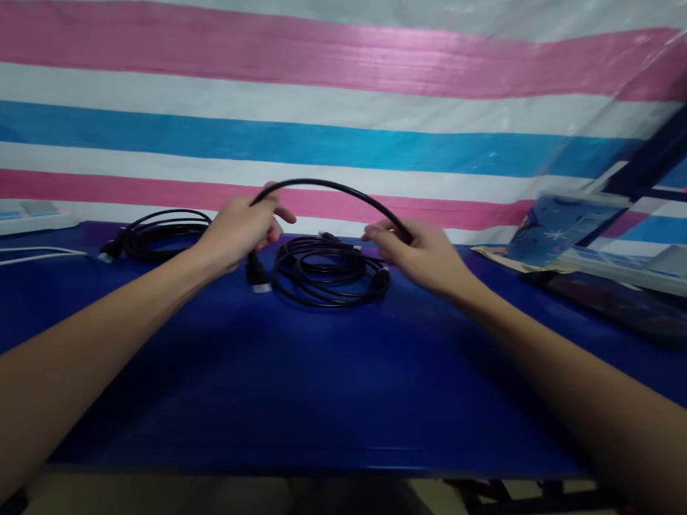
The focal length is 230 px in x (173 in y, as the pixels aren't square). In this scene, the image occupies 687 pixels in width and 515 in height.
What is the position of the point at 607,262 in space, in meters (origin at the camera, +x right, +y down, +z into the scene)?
(0.434, 0.011, 0.452)

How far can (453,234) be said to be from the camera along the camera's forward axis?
51.7 centimetres

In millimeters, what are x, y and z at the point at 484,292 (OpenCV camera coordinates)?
(108, 36, 199)

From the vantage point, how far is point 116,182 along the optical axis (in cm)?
36.9

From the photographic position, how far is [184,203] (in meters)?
0.417

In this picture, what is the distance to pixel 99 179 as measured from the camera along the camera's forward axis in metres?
0.361

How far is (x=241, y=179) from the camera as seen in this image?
1.317ft

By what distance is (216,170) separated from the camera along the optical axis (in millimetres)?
397

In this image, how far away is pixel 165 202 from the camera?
0.413 m

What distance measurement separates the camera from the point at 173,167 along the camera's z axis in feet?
1.250

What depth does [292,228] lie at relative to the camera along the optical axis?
0.428 metres
